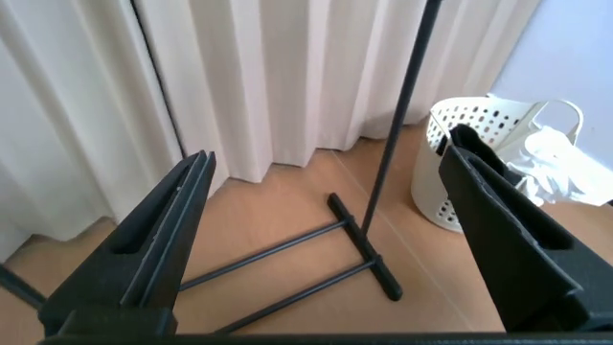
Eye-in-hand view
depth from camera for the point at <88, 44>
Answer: 68.5 cm.
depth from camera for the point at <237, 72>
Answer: 84.5 cm.
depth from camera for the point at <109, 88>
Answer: 76.5 cm.
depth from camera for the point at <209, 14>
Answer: 74.9 cm.
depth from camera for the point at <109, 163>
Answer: 85.1 cm.
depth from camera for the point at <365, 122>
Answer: 129.9 cm.
